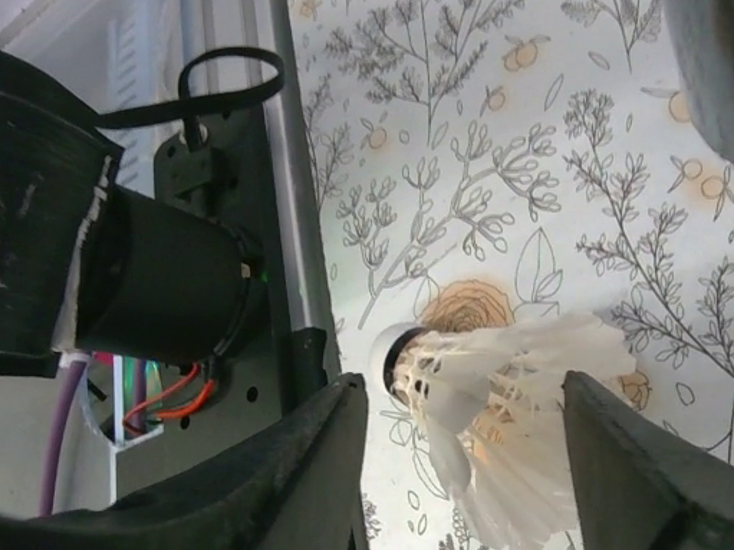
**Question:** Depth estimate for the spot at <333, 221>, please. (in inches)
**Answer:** I'd estimate 10.5 in.

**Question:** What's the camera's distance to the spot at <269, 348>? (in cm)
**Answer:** 25.5 cm, roughly.

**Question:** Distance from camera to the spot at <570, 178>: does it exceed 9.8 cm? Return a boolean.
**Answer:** True

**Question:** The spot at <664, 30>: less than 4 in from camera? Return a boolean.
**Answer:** False

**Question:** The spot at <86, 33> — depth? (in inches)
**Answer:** Approximately 17.9 in.

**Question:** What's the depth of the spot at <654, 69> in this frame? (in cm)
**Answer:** 19.8 cm.

